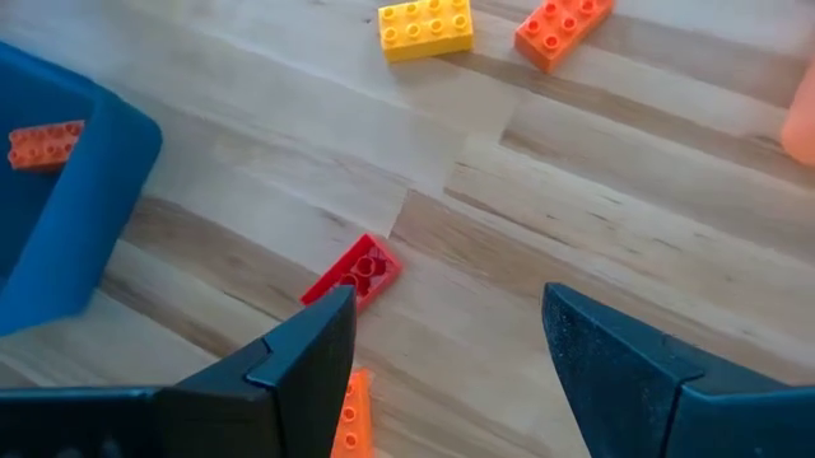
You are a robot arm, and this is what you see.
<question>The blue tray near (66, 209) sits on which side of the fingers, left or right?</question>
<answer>Left.</answer>
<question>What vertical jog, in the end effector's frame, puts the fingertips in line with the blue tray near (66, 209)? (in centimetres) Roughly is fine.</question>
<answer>Down 3 cm.</answer>
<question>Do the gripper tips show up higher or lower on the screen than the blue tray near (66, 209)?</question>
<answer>Lower.</answer>
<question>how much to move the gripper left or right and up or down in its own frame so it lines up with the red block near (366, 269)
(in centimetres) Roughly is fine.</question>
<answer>Left 4 cm, down 7 cm.</answer>
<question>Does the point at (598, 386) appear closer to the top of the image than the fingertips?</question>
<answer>No.</answer>
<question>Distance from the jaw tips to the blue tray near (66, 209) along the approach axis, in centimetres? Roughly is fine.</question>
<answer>~16 cm.</answer>
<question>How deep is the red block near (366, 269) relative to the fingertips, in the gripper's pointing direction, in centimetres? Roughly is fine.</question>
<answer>~15 cm.</answer>
